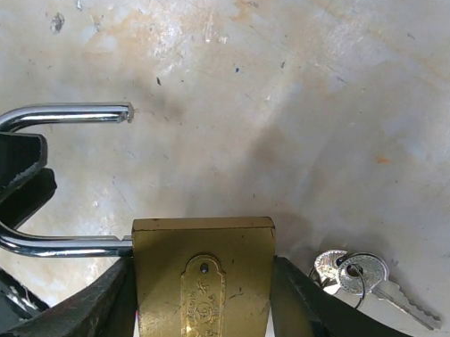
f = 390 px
- how far is the keys at column 360, row 276 off the gripper centerline, left or right? [cm]
- 5.7 centimeters to the right.
- How far left or right should I steer the arm to line up with the brass padlock at column 204, row 301? [cm]
- 0.2 centimeters to the left.
